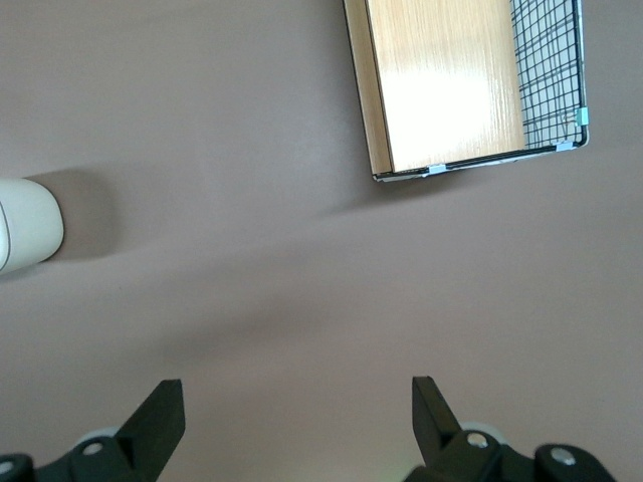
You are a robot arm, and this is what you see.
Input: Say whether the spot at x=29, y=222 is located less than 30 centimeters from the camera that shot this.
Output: no
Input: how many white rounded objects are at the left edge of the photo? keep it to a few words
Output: just one
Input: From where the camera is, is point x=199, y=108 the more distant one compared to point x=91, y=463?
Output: yes
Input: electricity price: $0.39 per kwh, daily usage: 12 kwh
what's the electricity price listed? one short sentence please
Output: the electricity price is $0.39 per kwh.
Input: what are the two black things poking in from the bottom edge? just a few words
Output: gripper fingers
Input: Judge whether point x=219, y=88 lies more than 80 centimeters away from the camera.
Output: no
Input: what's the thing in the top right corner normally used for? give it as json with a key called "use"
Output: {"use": "holding or storing small items"}
